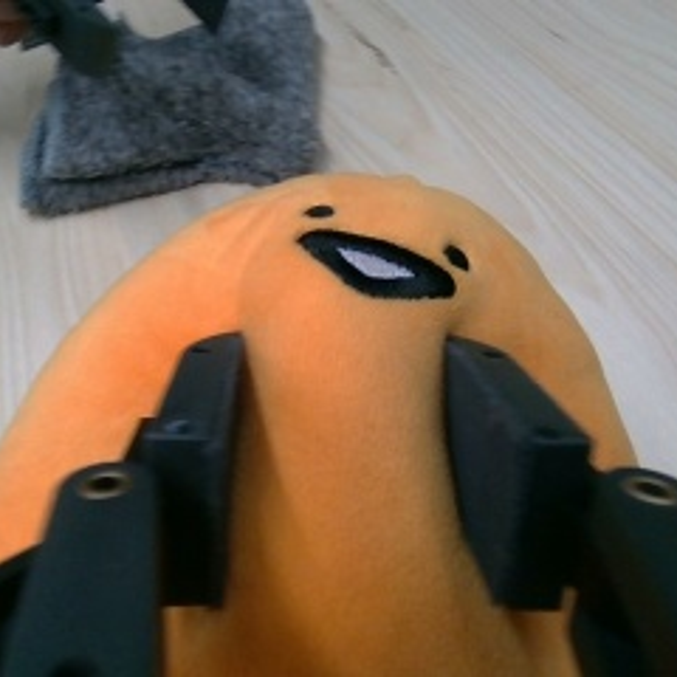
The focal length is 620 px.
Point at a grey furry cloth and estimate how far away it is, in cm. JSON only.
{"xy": [198, 117], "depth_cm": 26.7}
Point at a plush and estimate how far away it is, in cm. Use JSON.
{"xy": [351, 266], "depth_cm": 11.7}
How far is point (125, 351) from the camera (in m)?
0.115
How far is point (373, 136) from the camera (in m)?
0.283
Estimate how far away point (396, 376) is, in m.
0.094
